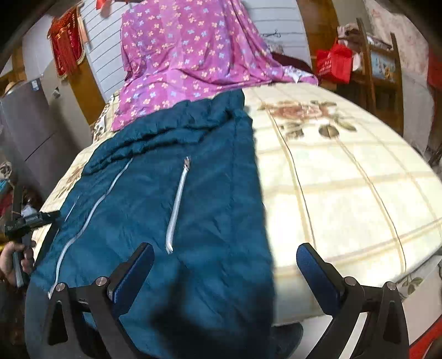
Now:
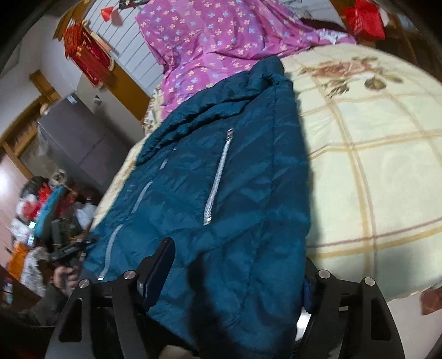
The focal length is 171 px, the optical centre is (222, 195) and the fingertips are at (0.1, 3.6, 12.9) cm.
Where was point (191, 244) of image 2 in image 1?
[156, 269]
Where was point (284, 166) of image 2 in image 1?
[242, 205]
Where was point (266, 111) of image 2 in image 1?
[226, 146]
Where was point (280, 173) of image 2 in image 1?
[240, 212]
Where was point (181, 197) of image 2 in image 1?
[140, 221]
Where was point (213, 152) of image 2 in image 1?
[170, 179]
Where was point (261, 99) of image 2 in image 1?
[221, 133]
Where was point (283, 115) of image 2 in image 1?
[242, 154]
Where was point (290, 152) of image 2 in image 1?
[248, 192]
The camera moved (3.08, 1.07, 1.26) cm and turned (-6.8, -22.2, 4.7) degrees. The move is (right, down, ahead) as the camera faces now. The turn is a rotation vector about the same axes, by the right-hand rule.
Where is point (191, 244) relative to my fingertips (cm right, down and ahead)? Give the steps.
Same point in image 1: (156, 269)
Lens distortion: too large to triangulate
Estimated depth ≈ 14.3 cm
Right of the camera = (x − centre x) × depth ÷ focal length = (191 − 222) × 14.3 ÷ 171 = -2.6 cm
Down from the camera = (y − centre y) × depth ÷ focal length = (244 − 195) × 14.3 ÷ 171 = 4.1 cm
From the fingertips = (right, down, depth) − fingertips = (-2.6, 4.1, 14.3) − (0.1, 3.6, 12.9) = (-2.7, 0.5, 1.4) cm
If I closed now, would that point be between the fingertips? maybe
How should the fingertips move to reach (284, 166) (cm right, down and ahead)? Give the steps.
Same point in image 1: (242, 205)
Lens distortion: too large to triangulate
Estimated depth ≈ 14.4 cm
Right of the camera ≈ 5.5 cm
Down from the camera ≈ -2.6 cm
From the fingertips = (right, down, depth) − fingertips = (5.5, -2.6, 14.4) − (0.1, 3.6, 12.9) = (5.4, -6.2, 1.5) cm
If I closed now, would that point be between the fingertips? no
